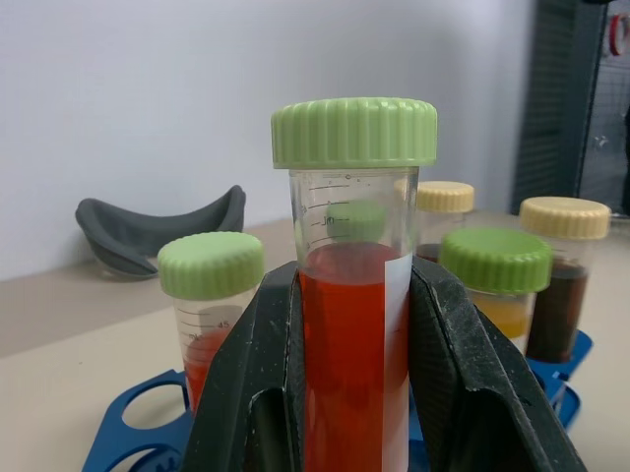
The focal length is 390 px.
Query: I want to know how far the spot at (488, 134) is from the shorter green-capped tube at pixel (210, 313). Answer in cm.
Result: 95.5cm.
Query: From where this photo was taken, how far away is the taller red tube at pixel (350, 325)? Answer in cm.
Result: 7.6cm.
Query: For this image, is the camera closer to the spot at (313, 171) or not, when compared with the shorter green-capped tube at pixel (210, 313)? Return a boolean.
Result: True
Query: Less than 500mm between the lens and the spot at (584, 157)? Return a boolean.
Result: False
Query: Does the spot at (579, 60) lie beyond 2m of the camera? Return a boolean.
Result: False
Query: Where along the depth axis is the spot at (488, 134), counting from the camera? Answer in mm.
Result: 924mm.
